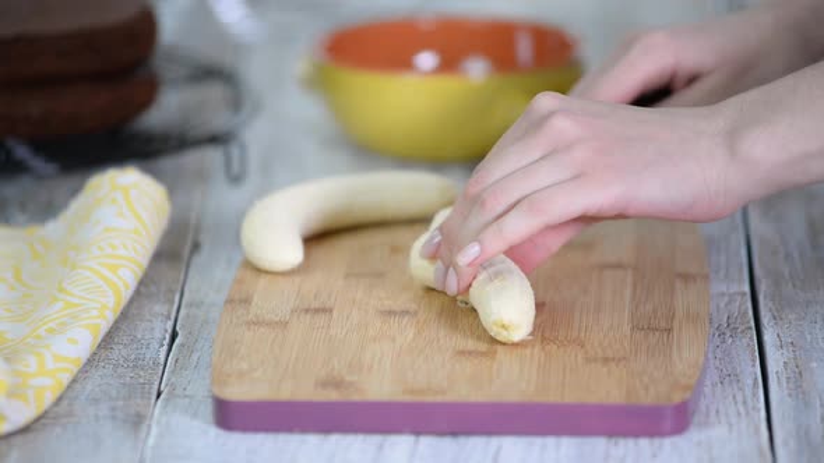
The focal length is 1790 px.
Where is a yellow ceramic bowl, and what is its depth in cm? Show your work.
Position in the image: (439, 81)
Edge pixels: (313, 87), (578, 67)
Span in the image = sqrt((578 - 313)**2 + (87 - 67)**2) = 266 px
True span ~ 16.0 cm
Depth = focal length * true span / span in the image = 1790 * 16.0 / 266 = 107.7 cm
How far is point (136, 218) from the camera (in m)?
0.91
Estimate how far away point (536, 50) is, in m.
1.16
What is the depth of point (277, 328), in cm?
83.9
